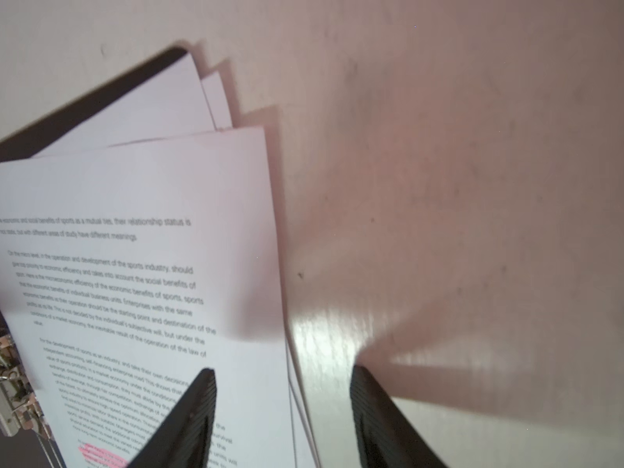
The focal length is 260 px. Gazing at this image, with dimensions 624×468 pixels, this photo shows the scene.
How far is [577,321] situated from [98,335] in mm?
205

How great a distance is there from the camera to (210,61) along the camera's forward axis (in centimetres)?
8.0

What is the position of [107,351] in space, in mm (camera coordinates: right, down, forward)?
(-121, 65, 141)

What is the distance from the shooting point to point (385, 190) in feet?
0.26

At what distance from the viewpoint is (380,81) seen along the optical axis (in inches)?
2.80

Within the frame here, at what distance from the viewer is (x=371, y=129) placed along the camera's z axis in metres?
0.07

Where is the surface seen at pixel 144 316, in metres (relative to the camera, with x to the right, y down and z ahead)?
(-0.084, 0.039, 0.123)

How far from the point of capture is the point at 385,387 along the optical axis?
9.8 centimetres

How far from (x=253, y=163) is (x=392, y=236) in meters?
0.05

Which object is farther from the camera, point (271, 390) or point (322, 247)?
point (271, 390)

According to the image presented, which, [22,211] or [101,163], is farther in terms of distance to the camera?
[22,211]

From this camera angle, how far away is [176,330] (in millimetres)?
120

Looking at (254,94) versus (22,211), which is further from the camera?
(22,211)

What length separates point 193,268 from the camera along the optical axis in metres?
0.10

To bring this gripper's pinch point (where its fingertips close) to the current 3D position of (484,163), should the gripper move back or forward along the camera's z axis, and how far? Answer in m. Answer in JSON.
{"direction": "back", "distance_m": 0.022}

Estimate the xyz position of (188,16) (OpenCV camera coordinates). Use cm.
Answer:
(-3.9, -6.4, 7.7)

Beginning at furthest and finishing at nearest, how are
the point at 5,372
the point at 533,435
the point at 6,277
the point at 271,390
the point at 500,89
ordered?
the point at 5,372 → the point at 6,277 → the point at 271,390 → the point at 533,435 → the point at 500,89

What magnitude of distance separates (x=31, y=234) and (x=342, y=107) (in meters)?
0.18

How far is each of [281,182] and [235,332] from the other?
6.5 cm

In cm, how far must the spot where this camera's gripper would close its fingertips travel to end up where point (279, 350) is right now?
1.4

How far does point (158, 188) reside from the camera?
98mm

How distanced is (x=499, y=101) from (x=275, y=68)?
0.06 meters

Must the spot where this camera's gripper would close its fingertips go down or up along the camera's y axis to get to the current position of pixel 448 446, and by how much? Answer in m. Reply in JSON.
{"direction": "down", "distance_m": 0.019}

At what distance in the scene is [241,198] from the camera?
0.297 ft

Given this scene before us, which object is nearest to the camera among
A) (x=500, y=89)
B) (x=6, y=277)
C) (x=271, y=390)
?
(x=500, y=89)

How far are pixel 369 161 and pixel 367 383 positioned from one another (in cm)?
6.3

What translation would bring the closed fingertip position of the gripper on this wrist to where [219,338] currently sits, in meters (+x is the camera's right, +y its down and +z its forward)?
(-0.029, -0.006, 0.020)
